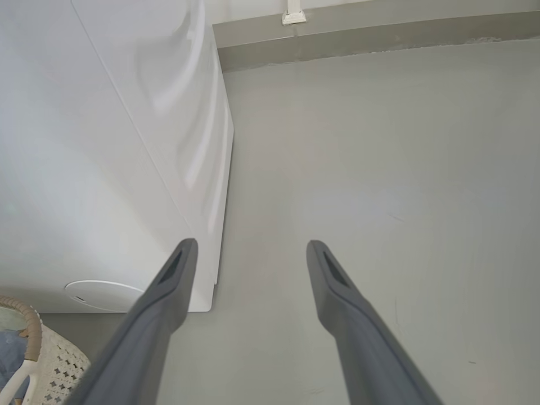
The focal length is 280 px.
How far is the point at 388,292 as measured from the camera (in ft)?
1.219

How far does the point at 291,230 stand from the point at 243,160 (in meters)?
0.208

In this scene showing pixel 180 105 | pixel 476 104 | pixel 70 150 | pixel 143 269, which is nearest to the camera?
pixel 70 150

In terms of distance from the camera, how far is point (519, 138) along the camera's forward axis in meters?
0.542

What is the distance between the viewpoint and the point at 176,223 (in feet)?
0.827

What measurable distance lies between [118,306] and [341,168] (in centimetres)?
42.8

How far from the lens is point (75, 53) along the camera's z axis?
13.1 cm

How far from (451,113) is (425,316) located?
1.522 ft

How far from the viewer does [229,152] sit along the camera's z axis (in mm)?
558

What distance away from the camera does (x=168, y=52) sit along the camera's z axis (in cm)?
25.7

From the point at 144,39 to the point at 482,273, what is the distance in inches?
18.36

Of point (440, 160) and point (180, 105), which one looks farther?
point (440, 160)

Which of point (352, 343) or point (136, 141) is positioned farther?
point (136, 141)

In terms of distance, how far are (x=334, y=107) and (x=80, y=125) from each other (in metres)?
0.624

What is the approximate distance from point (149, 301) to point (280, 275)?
0.341 m

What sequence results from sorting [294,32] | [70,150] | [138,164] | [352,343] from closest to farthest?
[352,343] < [70,150] < [138,164] < [294,32]

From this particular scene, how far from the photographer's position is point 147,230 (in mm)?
201

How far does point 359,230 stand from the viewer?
43.9 cm

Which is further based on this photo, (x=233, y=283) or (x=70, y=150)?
(x=233, y=283)

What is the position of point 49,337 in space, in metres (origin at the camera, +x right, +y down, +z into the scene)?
(-0.224, 0.139, 0.256)

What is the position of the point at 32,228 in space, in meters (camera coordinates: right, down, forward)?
(-0.181, 0.020, 0.193)

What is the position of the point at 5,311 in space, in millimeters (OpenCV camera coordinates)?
(-283, 118, 262)

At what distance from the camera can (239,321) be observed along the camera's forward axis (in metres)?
0.361
